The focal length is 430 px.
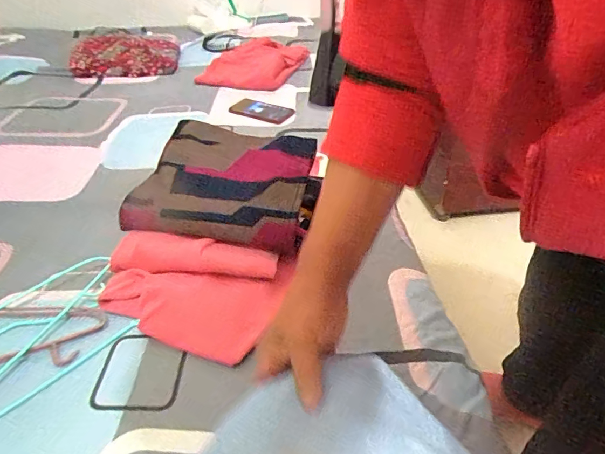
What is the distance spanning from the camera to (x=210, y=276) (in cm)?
59.8

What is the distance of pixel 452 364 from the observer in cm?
51.3

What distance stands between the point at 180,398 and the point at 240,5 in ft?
4.924

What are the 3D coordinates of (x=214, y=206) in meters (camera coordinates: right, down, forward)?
(-0.130, -0.030, 0.636)

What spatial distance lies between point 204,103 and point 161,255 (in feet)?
3.358

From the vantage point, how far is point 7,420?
48.3 cm

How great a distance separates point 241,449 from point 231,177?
1.401ft

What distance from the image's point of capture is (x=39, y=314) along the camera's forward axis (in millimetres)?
586

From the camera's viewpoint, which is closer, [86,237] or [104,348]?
[104,348]

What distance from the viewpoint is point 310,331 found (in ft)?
1.148

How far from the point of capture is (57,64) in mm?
1704

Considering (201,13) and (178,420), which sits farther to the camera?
(201,13)

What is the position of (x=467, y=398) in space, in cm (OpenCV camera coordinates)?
(18.4, 19.2, 48.2)

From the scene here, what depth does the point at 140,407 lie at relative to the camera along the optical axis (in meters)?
0.476

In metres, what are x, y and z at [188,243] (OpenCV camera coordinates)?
(-0.159, 0.024, 0.603)

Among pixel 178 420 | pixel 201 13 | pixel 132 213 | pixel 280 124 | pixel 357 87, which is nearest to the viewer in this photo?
pixel 357 87

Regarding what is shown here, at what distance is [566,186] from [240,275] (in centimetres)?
45.9

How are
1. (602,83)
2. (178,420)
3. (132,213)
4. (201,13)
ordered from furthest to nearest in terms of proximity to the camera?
(201,13), (132,213), (178,420), (602,83)

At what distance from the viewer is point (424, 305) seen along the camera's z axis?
1.938 feet

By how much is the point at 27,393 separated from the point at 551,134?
575mm

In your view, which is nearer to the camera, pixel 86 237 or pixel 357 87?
pixel 357 87

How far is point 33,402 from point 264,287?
29.9 centimetres

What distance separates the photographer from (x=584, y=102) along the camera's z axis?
177 millimetres
